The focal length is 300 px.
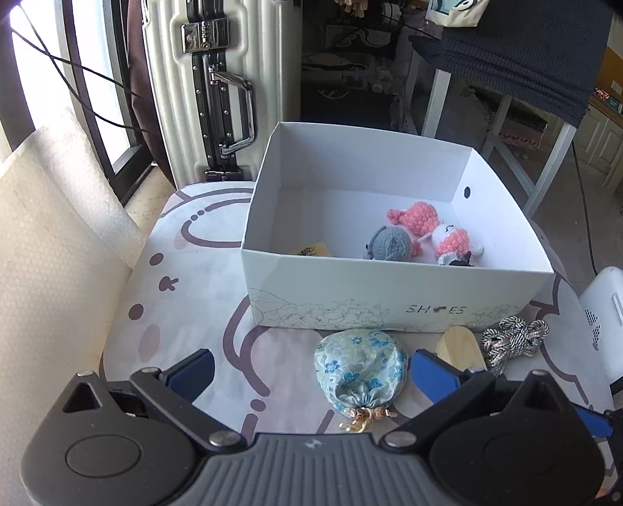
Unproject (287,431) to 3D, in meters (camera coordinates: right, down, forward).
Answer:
(-0.022, 0.161, 0.234)

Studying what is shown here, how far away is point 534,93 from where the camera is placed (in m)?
0.403

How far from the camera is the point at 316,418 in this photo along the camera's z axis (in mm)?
243

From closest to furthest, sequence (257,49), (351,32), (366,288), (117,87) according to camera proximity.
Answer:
(366,288) < (257,49) < (117,87) < (351,32)

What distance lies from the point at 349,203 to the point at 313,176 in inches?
2.85

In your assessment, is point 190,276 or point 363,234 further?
point 363,234

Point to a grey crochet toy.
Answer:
[388, 243]

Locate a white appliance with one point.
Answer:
(604,322)

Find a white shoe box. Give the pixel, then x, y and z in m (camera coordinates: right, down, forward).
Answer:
[393,298], at (0.073, 0.040, 0.256)

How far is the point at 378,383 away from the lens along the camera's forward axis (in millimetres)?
247

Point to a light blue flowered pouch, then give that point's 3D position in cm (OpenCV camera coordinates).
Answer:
(359, 369), at (4.3, 10.3, 24.8)

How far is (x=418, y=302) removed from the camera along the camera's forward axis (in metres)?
0.261

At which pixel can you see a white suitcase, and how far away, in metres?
[218,83], 0.385 metres

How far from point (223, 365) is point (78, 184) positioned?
301 millimetres

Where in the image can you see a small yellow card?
(311, 250)

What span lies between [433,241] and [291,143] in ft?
0.804

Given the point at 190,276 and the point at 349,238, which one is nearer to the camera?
the point at 190,276

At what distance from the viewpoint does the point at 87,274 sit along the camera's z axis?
29.9cm

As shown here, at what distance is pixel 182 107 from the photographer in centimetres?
41.3

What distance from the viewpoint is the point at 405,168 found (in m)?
0.440

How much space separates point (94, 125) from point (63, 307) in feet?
0.999

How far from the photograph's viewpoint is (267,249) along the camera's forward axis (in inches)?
14.74

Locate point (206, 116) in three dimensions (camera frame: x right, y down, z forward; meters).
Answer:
(-0.169, -0.226, 0.428)
